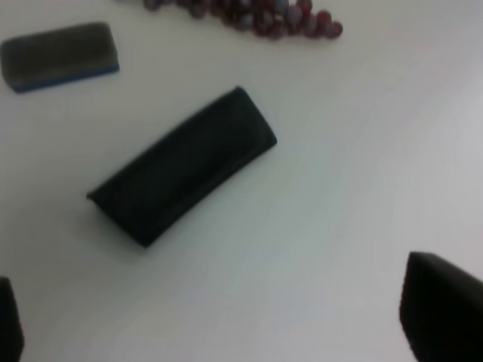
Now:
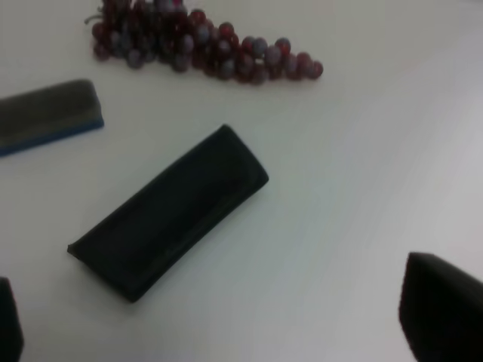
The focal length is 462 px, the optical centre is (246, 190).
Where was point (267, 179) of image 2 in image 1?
[275, 142]
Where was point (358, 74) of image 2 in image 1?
[376, 36]
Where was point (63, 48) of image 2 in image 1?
out of view
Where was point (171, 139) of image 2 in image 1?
[185, 91]
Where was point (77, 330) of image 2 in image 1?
[93, 268]
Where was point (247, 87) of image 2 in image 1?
[263, 40]
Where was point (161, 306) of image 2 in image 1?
[168, 253]
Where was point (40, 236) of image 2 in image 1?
[59, 178]
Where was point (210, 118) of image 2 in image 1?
[225, 72]
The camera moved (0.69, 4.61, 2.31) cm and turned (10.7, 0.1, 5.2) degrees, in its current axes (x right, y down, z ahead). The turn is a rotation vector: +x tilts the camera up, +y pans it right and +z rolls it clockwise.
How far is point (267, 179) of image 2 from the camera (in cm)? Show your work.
In image 1: (275, 142)
Lens distortion: small
Without the rotation = (275, 142) rotated by (-10.7, -0.1, -5.2) degrees = (274, 226)
Parallax in y = 226 - 179 = 47 px
Pixels from centre = 226 - 190 = 36 px
Depth = (focal length * move down - pixels from centre * move ahead) / parallax = (462 * 4.61 - 36 * 2.31) / 47 = (2129.82 - 83.16) / 47 = 2046.66 / 47 = 43.5 cm
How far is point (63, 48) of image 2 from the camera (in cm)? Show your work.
In image 1: out of view, so can't triangulate
Depth: about 54.3 cm
